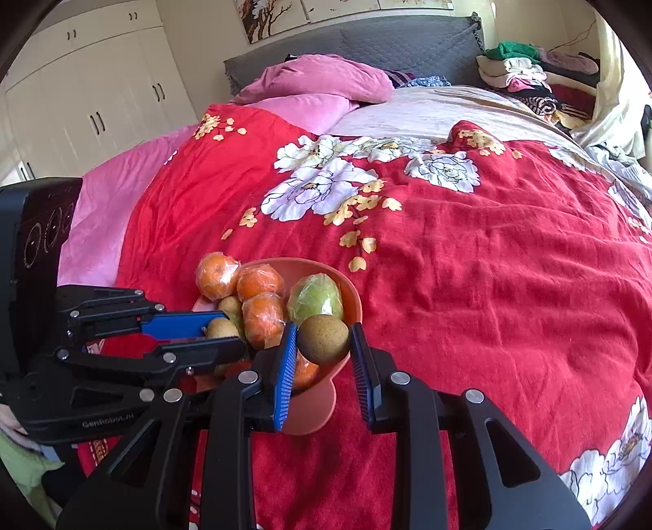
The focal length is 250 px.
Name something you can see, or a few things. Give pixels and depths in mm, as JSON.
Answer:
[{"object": "red quilt", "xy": [489, 285], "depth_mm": 155}]

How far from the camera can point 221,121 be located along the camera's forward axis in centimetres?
39.0

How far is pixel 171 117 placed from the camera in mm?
1932

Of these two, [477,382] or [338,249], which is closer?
[477,382]

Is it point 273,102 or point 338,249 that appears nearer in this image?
point 338,249

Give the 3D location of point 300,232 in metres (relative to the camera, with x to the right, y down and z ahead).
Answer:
(-0.024, -0.040, 0.270)

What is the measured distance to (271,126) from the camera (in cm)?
43.2

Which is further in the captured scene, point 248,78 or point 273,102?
point 248,78

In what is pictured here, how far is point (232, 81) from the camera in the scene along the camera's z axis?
1692 mm

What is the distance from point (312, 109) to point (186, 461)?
695 millimetres

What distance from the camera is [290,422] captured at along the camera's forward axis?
0.405 ft

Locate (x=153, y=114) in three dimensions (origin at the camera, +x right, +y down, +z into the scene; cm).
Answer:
(-169.4, -154.7, 172.1)

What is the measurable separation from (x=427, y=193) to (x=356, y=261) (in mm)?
123

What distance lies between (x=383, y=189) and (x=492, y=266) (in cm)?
15.6

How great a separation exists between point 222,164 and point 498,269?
416 millimetres

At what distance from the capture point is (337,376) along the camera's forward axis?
0.480 ft

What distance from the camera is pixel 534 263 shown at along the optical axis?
15.4 centimetres

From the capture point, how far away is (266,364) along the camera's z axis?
85mm
